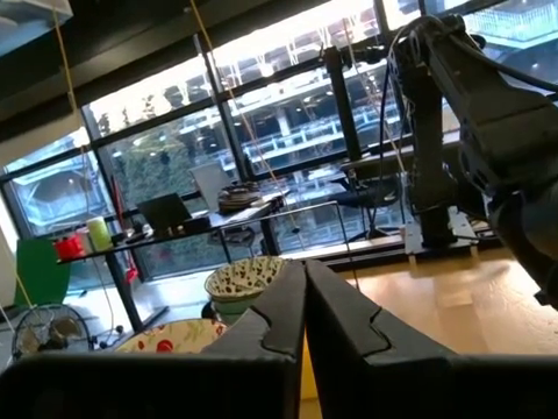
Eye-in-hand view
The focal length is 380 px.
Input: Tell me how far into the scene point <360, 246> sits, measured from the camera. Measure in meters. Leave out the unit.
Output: 0.848
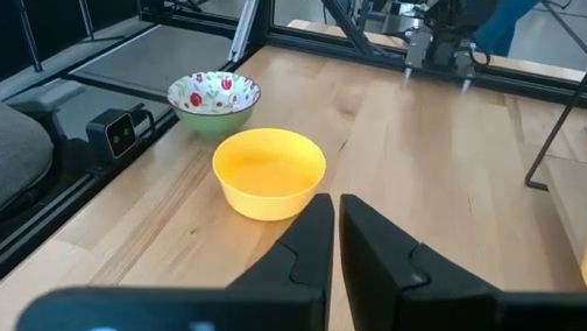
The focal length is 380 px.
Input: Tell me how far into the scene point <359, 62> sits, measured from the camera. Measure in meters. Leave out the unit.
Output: 0.586
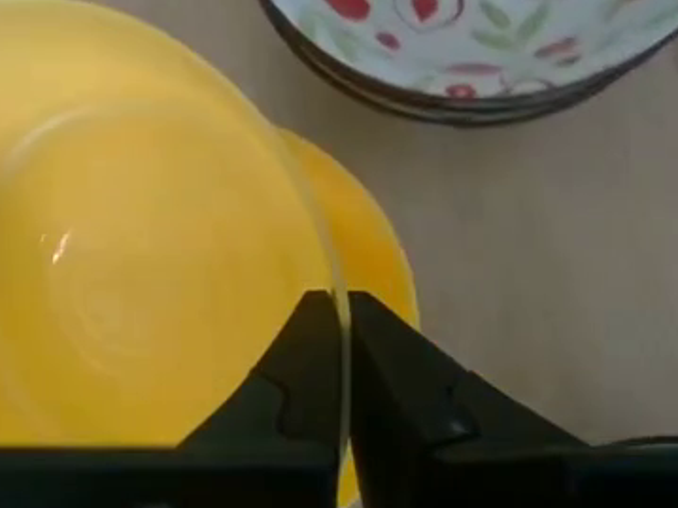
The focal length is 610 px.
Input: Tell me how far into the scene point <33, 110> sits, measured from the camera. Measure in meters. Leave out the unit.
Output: 0.123
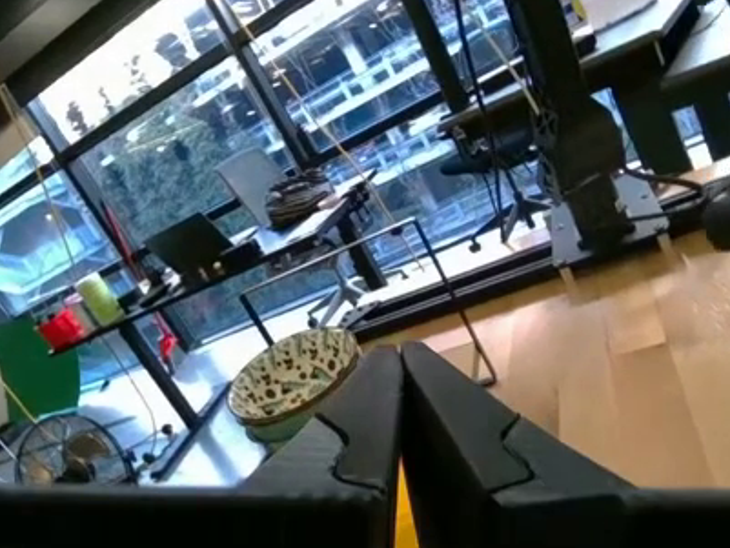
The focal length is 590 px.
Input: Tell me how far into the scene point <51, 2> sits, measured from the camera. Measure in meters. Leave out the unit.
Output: 3.068
